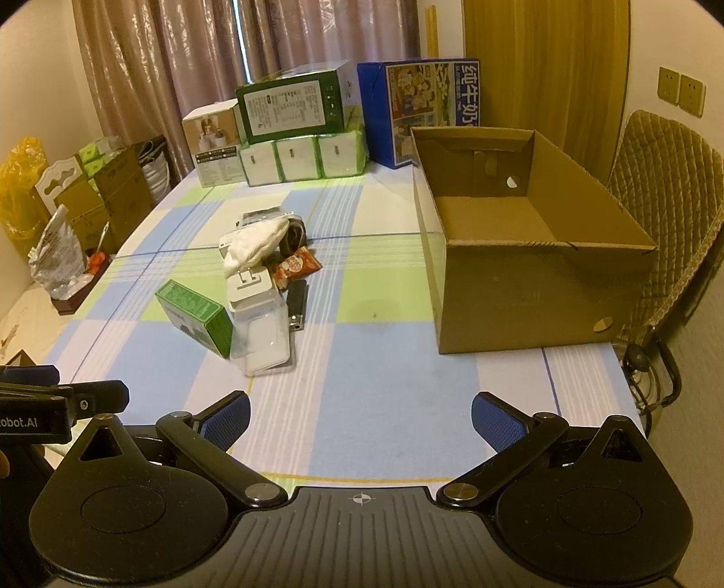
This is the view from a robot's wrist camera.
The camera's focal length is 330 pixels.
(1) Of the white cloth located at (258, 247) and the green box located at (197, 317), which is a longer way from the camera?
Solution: white cloth
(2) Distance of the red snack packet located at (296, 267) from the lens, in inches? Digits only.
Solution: 17.2
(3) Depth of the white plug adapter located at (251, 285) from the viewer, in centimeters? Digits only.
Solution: 39.8
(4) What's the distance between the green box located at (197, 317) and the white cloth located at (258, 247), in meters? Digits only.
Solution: 0.124
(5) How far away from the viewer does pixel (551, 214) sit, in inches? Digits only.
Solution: 17.8
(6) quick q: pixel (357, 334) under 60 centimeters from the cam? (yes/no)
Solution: Yes
